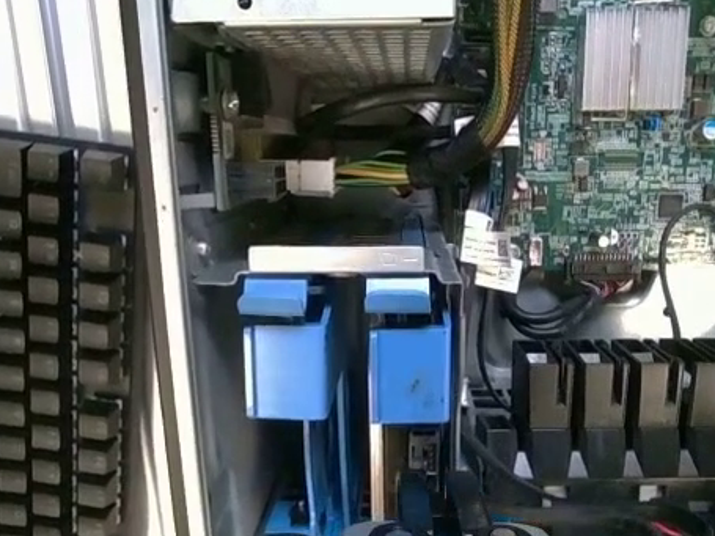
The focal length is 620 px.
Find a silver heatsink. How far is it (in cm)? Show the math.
Location: (634, 51)
Opposite edges: (634, 5), (634, 110)
Size in the image = 110 - 5 = 105 px
Physical size ≈ 4.4 cm
Distance = focal length · physical size / size in the image = 620 · 4.4 / 105 = 26.0 cm
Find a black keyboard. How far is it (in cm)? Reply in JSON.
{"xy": [11, 227], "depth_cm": 28.6}
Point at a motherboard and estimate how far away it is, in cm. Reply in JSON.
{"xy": [679, 90], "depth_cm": 26.4}
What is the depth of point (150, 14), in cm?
13.3
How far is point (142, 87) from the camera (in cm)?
13.6
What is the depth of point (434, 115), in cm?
28.3
